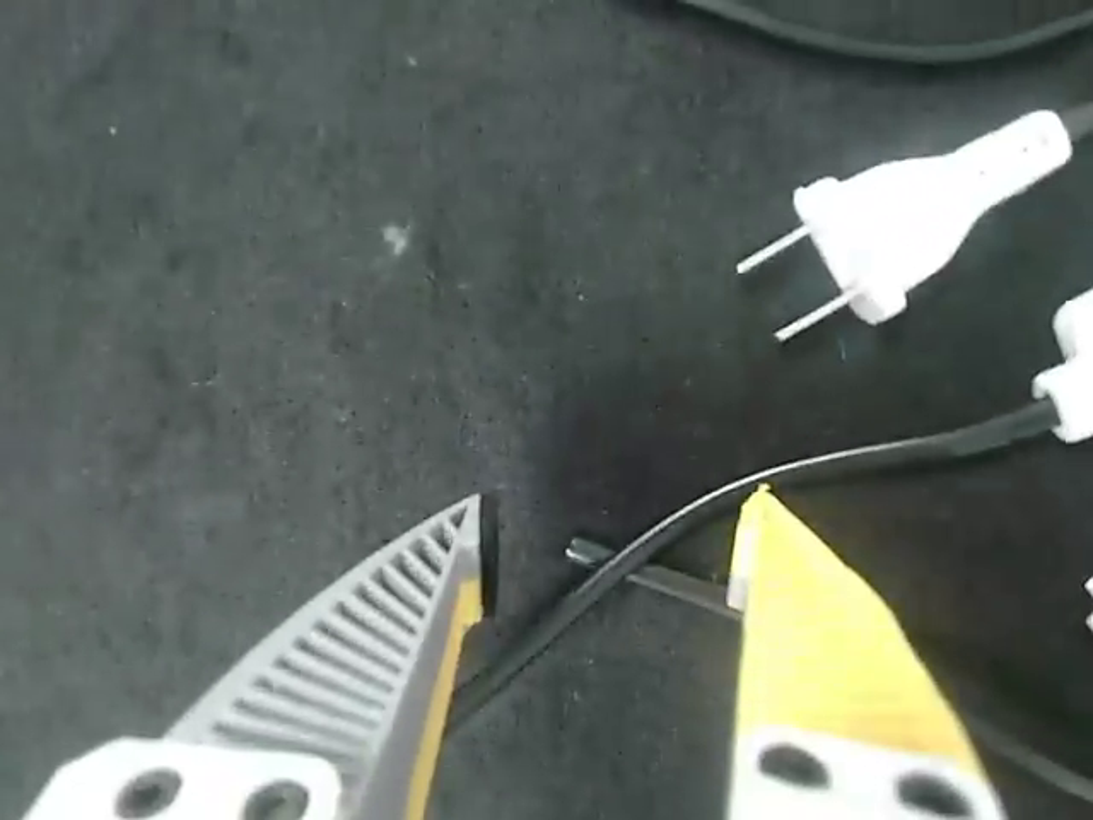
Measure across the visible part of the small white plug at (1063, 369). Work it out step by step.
True span ≈ 2.1 cm
Opposite edges: (1063, 306), (1063, 439)
Span in the image = 439 − 306 = 133 px
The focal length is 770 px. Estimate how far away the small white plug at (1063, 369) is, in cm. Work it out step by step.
Depth = focal length × true span ÷ span in the image = 770 × 2.1 ÷ 133 = 12.2 cm
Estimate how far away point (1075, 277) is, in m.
0.127
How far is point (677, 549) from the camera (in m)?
0.139
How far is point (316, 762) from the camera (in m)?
0.073
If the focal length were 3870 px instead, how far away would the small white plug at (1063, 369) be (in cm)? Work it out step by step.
Depth = focal length × true span ÷ span in the image = 3870 × 2.1 ÷ 133 = 61.1 cm
